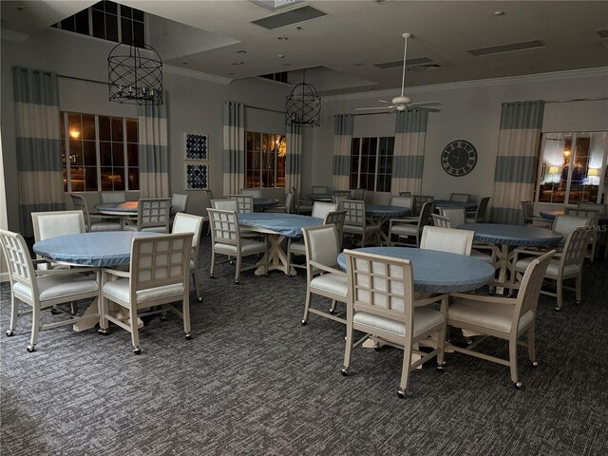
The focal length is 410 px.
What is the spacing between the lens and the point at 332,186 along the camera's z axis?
10742mm

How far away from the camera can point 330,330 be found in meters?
3.50

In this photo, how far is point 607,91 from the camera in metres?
6.93

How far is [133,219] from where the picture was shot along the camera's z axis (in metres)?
5.87

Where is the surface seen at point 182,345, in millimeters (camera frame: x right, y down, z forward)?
(-920, 891, 3111)

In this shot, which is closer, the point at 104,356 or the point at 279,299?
the point at 104,356

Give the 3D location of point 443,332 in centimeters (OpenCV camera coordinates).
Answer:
(95, 72, 281)

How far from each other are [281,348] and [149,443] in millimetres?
1263

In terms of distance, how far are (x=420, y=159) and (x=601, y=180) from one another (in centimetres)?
332

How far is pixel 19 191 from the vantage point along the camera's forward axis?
630cm

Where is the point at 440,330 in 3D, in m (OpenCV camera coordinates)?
(0.93, 0.69, 2.78)

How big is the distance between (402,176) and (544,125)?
290cm

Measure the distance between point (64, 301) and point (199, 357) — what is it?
43.2 inches

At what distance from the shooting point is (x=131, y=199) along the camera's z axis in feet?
25.1

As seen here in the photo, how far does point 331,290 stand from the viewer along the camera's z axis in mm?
3229

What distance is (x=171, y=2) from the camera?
4.60 metres

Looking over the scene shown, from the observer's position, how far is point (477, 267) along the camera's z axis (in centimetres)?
290

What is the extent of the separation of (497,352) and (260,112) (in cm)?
804

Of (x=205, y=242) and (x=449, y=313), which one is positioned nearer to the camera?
(x=449, y=313)

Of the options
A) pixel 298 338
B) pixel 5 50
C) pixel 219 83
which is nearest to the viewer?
pixel 298 338

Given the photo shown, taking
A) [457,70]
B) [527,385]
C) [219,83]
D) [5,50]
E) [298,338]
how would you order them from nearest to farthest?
[527,385] < [298,338] < [5,50] < [457,70] < [219,83]

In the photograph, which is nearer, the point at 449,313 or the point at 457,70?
the point at 449,313

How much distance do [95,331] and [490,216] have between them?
7.41 m
